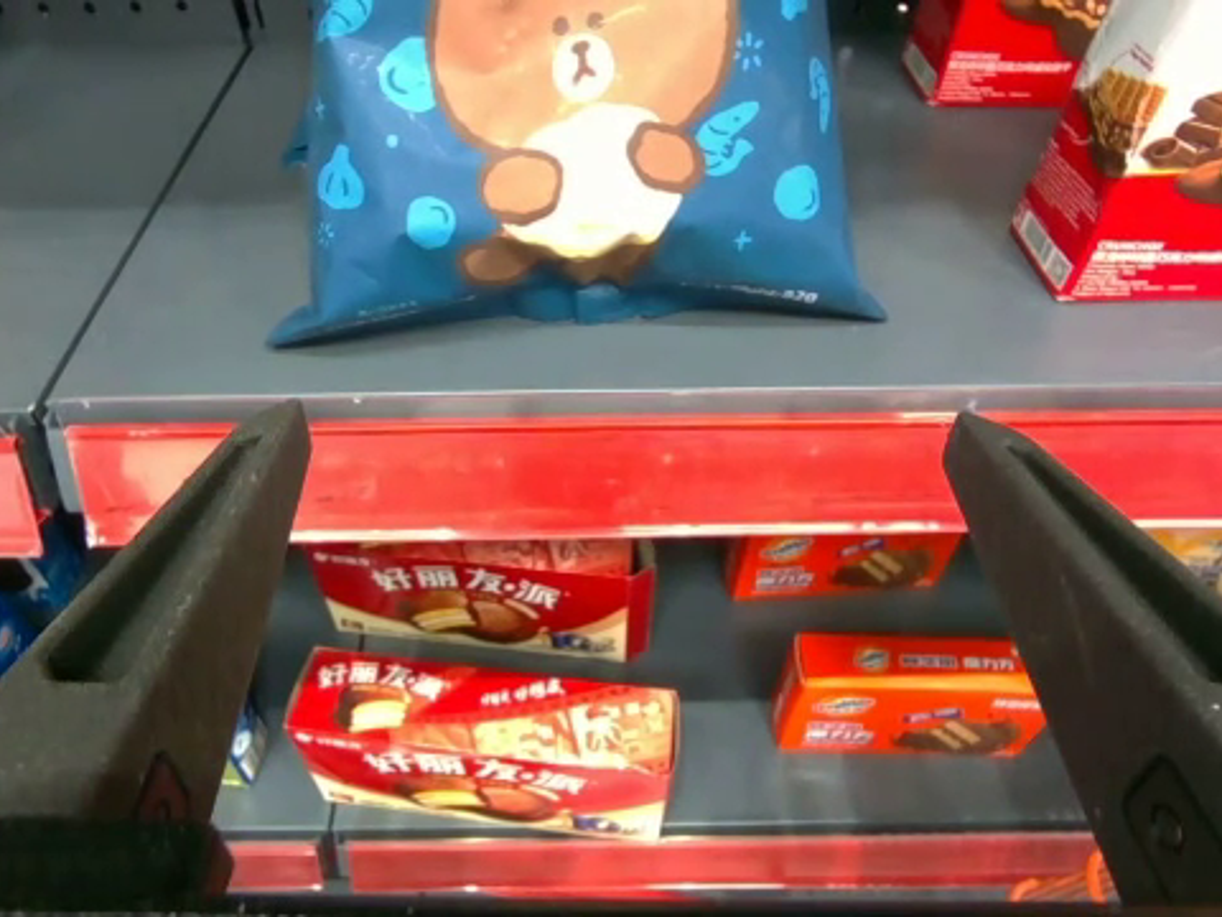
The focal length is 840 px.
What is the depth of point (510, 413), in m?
0.268
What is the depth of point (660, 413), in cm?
26.9
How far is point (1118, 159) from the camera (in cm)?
25.7
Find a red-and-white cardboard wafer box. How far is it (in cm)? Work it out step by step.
Pixel: (472, 742)
Edges: (285, 721), (672, 767)
Size in pixels = sqrt((672 - 285)^2 + (767 - 721)^2) = 390 px
True size ≈ 23.7 cm
Distance from the camera = focal length * true size / size in pixels = 840 * 23.7 / 390 = 51.0 cm
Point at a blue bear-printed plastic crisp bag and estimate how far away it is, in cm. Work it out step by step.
Pixel: (574, 151)
Edges: (309, 172), (840, 147)
Size in pixels = sqrt((840 - 309)^2 + (172 - 147)^2) = 532 px
True size ≈ 16.1 cm
Distance from the camera = focal length * true size / size in pixels = 840 * 16.1 / 532 = 25.4 cm
